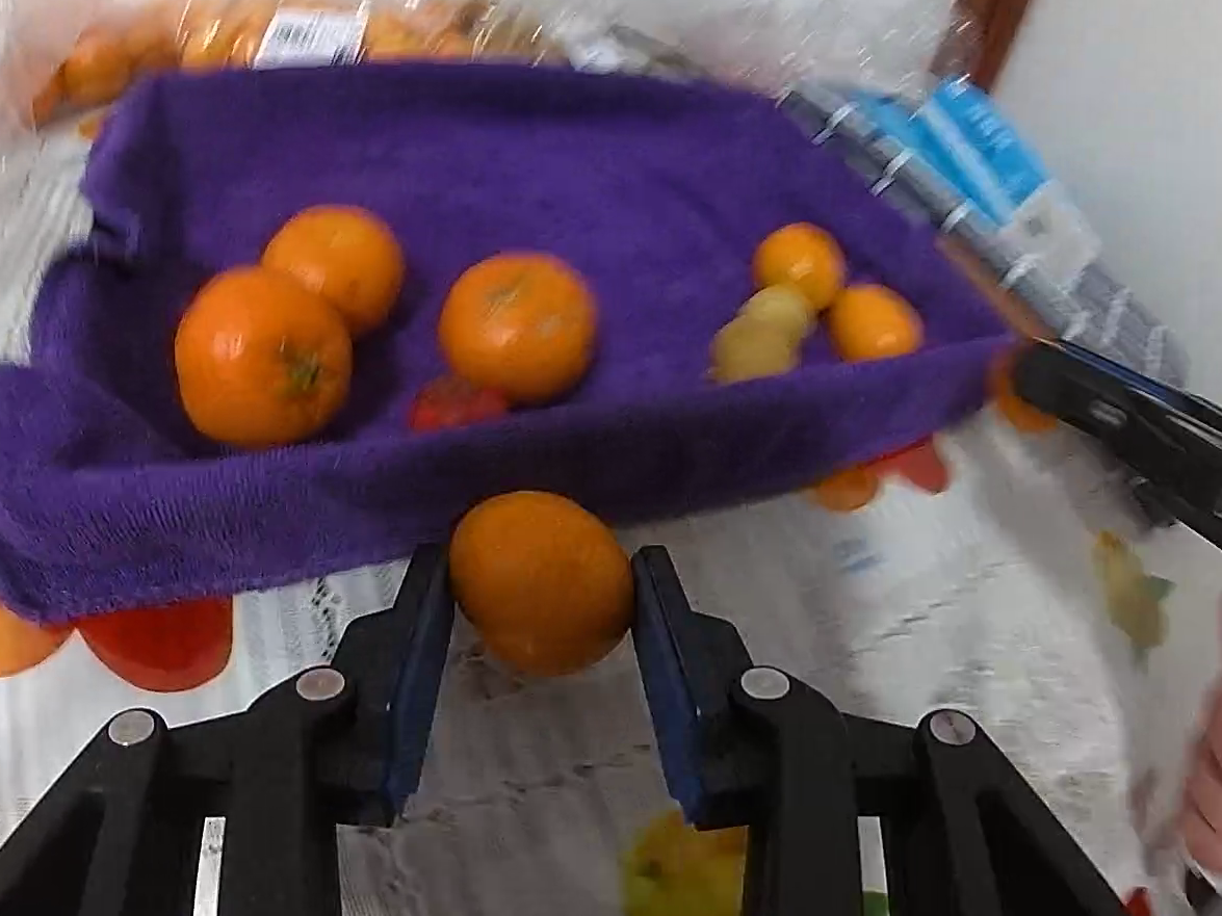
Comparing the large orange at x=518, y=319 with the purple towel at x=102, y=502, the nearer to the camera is the purple towel.
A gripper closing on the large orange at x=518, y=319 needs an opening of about 4.0 centimeters.
